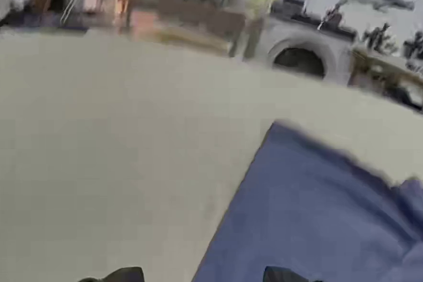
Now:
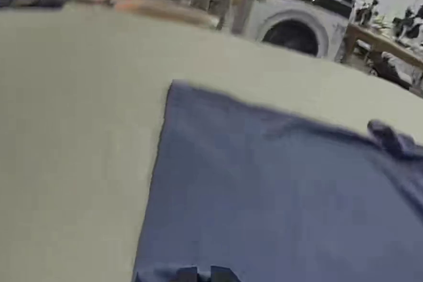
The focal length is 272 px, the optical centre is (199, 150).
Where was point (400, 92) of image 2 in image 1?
[404, 111]
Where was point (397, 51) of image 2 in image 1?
[408, 75]
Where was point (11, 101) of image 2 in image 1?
[50, 109]
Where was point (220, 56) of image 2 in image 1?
[231, 79]
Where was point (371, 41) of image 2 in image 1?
[381, 65]
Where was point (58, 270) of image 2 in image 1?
[92, 232]
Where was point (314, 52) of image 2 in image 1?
[322, 74]
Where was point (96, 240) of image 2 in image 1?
[123, 212]
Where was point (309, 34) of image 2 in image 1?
[316, 57]
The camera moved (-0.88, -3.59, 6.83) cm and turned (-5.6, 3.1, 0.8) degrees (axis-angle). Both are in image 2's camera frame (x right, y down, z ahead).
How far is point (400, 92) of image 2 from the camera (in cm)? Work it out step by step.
Match in image 1: (404, 111)
Lens distortion: too large to triangulate
Estimated depth ≈ 100.4 cm
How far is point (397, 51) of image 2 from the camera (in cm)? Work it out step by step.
Match in image 1: (408, 75)
Lens distortion: too large to triangulate
Estimated depth ≈ 140.6 cm
